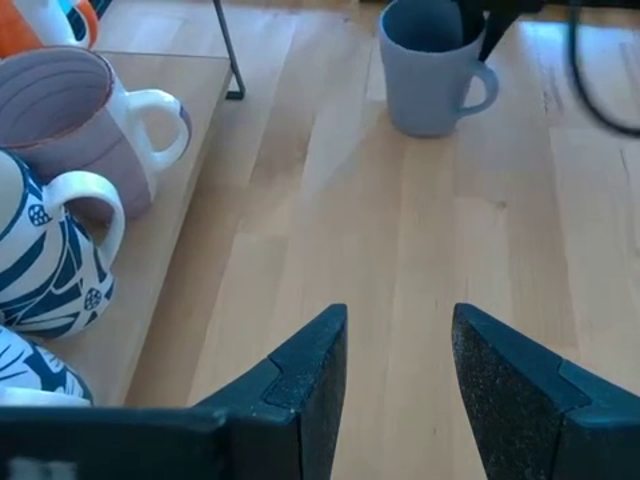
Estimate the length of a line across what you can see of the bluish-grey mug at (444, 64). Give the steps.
Actual span: about 8.0 cm
Opposite edges: (384, 73), (478, 60)
Span in pixels = sqrt((478 - 384)^2 + (73 - 60)^2) = 95 px
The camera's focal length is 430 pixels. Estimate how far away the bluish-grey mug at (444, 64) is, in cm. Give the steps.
Distance = focal length * actual span / span in pixels = 430 * 8.0 / 95 = 36.2 cm
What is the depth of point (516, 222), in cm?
37.8
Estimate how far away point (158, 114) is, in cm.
38.4
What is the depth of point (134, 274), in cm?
30.9
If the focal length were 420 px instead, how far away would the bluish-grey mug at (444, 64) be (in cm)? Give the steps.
Distance = focal length * actual span / span in pixels = 420 * 8.0 / 95 = 35.4 cm
